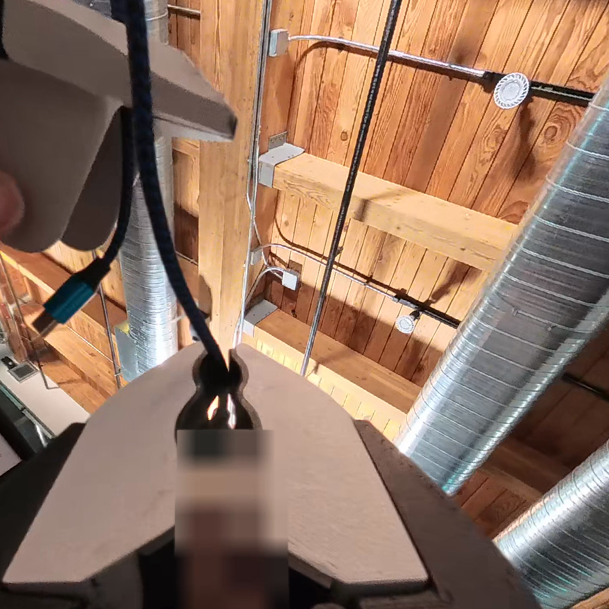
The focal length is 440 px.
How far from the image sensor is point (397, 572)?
63 mm

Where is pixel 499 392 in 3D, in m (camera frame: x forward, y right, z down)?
(2.228, 0.893, 0.452)

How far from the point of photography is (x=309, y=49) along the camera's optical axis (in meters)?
2.758

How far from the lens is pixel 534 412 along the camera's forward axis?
9.426ft

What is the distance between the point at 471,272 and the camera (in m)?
2.749

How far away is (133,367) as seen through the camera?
381.7 centimetres

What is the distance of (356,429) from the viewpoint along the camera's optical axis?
0.093 meters

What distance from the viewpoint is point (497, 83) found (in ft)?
7.623

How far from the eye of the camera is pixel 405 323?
2801mm

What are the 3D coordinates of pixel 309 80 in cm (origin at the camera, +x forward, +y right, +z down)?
(282.1, -1.8, -123.4)

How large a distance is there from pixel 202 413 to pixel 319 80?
2965 millimetres

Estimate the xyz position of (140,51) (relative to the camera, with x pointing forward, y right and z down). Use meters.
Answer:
(0.096, -0.035, -0.050)

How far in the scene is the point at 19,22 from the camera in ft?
0.322
